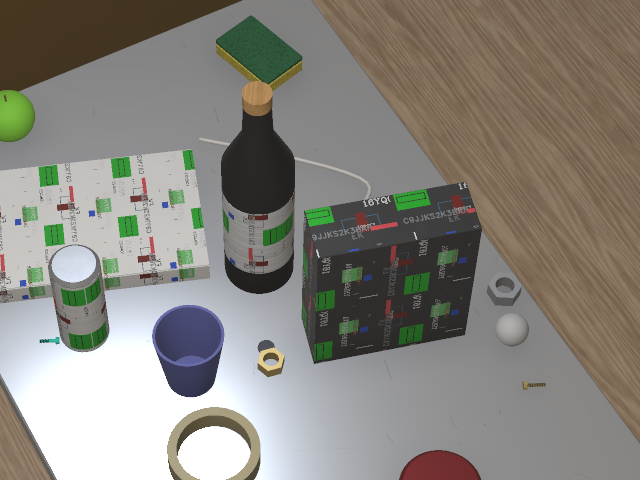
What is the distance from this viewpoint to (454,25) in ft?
10.233

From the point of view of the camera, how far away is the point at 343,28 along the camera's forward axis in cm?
311.0

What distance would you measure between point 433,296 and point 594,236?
100.0cm

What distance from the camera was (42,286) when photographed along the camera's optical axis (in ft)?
6.599

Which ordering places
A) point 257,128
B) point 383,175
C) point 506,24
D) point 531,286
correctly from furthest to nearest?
point 506,24 → point 531,286 → point 383,175 → point 257,128

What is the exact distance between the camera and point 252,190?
6.180 ft

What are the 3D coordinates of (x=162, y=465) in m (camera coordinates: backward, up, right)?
(-1.919, -0.231, -0.162)

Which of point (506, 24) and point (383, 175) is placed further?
point (506, 24)

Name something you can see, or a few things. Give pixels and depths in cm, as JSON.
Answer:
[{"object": "box", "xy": [388, 271], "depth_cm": 187.3}, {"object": "can", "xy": [79, 297], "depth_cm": 190.0}]

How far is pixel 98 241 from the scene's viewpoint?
2.043 meters

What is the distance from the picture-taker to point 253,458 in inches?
74.74

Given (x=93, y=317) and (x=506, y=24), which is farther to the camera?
(x=506, y=24)

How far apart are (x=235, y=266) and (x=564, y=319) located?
0.913 meters

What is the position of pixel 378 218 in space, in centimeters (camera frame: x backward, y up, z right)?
(-185.1, 2.1, 5.8)

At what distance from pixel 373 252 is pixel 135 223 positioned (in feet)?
1.111

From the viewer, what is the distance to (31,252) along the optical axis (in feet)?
6.670

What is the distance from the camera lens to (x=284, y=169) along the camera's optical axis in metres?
1.887

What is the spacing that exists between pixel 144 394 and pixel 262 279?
0.586 ft
